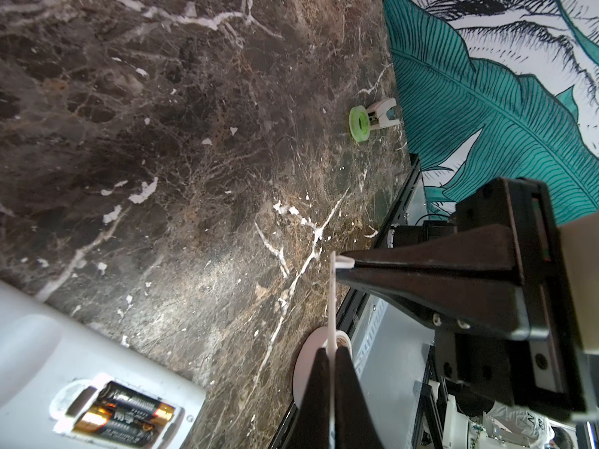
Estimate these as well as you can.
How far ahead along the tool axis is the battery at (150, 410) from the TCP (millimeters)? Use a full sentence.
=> Measured along the approach axis, the fingertips are short of the battery at (150, 410) by 26 millimeters.
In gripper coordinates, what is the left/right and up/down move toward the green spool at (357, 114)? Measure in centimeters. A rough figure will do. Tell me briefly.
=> Move the gripper 5 centimeters right and 4 centimeters up.
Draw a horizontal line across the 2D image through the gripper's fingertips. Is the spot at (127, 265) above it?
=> Yes.
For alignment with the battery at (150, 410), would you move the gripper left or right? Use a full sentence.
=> To bring the tool in line with the battery at (150, 410), nudge it left.
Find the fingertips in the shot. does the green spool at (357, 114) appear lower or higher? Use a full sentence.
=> In the shot, the green spool at (357, 114) appears higher than the fingertips.
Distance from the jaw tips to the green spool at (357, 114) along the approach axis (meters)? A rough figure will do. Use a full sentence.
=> The axial distance from the jaws to the green spool at (357, 114) is 0.36 meters.
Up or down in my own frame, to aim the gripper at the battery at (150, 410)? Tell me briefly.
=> You'd move down.
